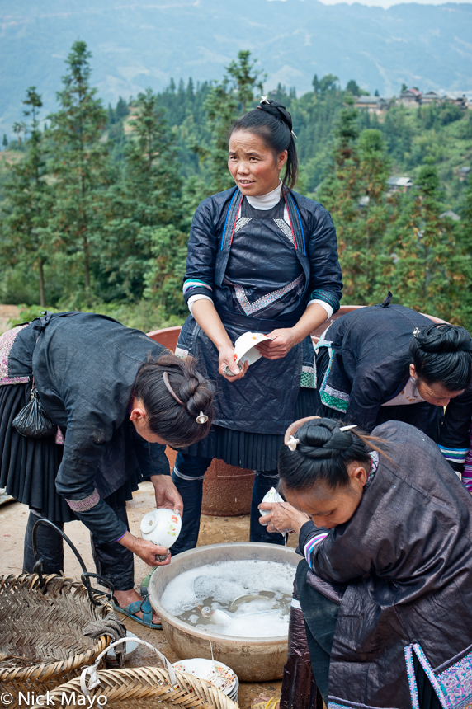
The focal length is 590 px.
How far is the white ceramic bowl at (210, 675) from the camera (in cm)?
181.9
